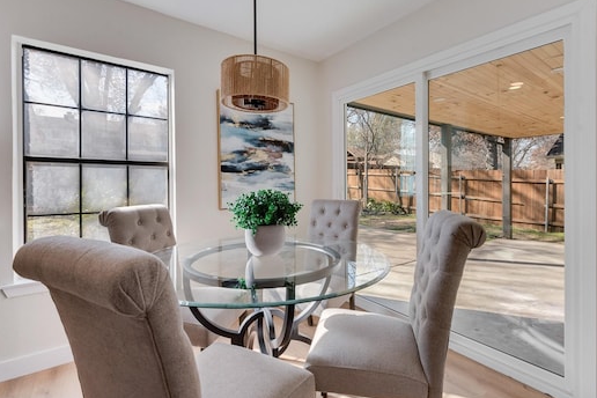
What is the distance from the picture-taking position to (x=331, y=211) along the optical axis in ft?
8.70

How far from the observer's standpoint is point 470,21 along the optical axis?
6.79 ft

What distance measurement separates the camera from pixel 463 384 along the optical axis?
1943 mm

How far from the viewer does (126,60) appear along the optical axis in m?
2.46

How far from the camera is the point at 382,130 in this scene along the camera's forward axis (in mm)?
2928

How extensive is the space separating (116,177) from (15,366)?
1312mm

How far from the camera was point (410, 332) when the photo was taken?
1.54 metres

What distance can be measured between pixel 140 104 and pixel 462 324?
9.73ft

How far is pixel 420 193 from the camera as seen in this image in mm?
2542

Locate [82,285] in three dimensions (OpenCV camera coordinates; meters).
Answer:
(-0.43, 0.17, 0.67)

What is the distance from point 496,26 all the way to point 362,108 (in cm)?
133

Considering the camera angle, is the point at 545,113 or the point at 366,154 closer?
the point at 545,113

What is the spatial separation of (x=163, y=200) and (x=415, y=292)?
2085 mm

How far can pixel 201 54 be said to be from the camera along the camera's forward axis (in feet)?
9.11

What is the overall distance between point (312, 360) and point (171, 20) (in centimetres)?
270

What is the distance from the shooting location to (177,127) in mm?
2688

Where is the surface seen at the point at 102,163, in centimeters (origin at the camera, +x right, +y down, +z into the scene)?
(-145, -27, 246)

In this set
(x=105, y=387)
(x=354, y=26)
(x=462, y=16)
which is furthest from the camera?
(x=354, y=26)

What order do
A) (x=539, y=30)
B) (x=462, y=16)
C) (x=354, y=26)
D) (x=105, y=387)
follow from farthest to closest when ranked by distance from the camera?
(x=354, y=26)
(x=462, y=16)
(x=539, y=30)
(x=105, y=387)

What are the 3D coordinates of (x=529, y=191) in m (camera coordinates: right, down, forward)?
(1.44, -0.05, 1.96)

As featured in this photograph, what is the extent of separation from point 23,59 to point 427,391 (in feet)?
9.77

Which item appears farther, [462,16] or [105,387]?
[462,16]
